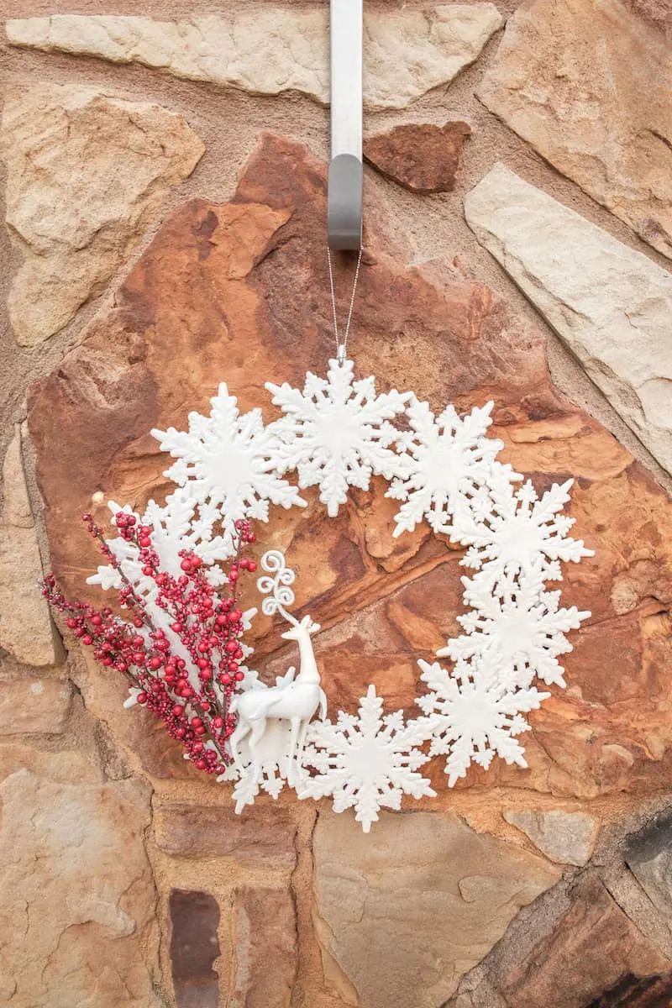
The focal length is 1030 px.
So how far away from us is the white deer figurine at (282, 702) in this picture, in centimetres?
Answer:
74.2 centimetres.
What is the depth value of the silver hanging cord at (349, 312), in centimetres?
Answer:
76.8 centimetres.
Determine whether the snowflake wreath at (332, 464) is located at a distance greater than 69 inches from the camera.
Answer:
No.
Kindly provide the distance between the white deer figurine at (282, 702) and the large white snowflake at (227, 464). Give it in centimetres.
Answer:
17.8 centimetres.
